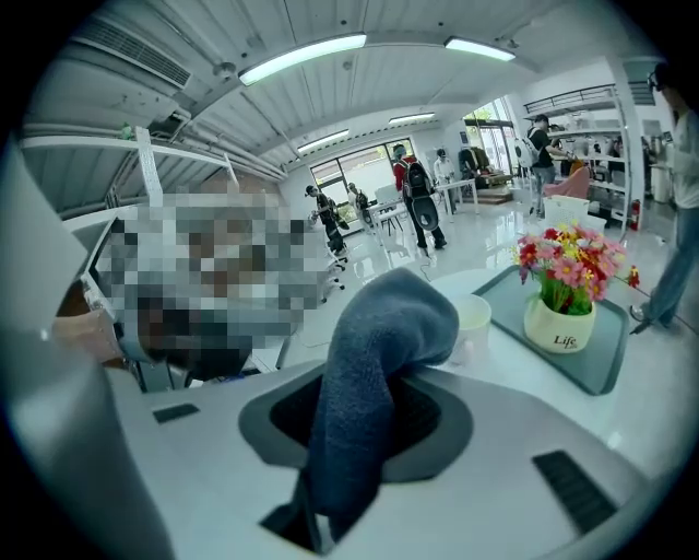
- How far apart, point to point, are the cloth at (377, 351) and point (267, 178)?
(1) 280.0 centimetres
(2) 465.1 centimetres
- 2
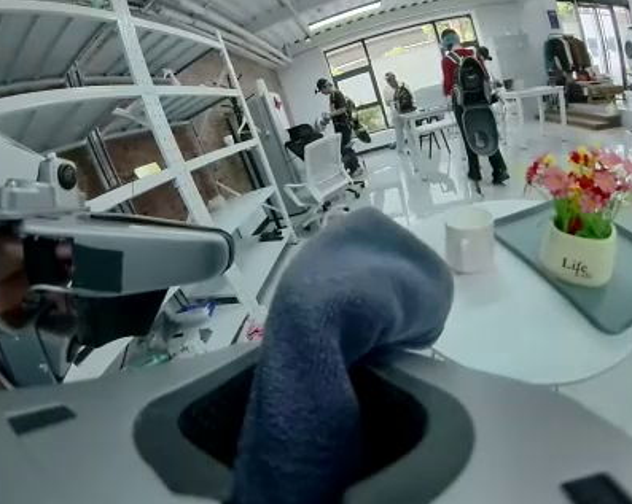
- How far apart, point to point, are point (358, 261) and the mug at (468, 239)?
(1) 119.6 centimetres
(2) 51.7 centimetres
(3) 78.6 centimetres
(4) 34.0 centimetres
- 4
